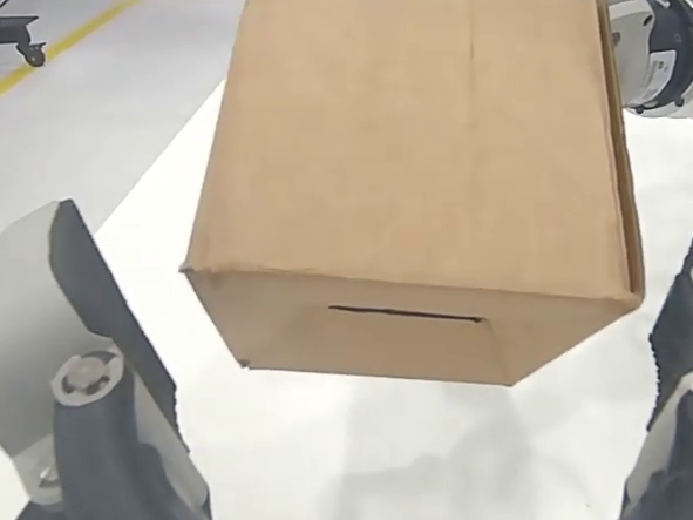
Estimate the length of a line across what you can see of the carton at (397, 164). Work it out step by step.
True size ≈ 7.8 cm
Edges: (207, 171), (628, 157)
Apparent size = √((628 - 207)² + (171 - 157)²) = 421 px
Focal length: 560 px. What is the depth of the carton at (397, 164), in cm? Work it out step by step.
Depth = focal length · true size / apparent size = 560 · 7.8 / 421 = 10.4 cm
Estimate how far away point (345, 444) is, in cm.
31.2
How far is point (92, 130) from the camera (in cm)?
185.6
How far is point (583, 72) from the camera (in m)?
0.12
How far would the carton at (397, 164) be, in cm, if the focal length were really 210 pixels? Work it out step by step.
Depth = focal length · true size / apparent size = 210 · 7.8 / 421 = 3.9 cm
